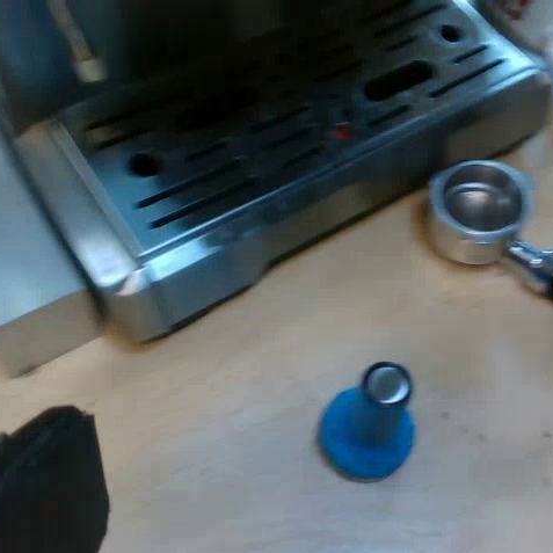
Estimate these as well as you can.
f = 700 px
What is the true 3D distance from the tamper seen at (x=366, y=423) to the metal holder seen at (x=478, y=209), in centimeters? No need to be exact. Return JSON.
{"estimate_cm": 17}
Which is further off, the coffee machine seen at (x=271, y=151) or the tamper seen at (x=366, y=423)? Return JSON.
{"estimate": "coffee machine"}
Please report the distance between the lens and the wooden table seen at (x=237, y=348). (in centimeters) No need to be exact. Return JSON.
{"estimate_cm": 40}
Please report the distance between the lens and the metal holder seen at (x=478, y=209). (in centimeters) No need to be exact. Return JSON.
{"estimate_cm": 44}
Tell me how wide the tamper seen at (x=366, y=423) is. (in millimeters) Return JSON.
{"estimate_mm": 50}
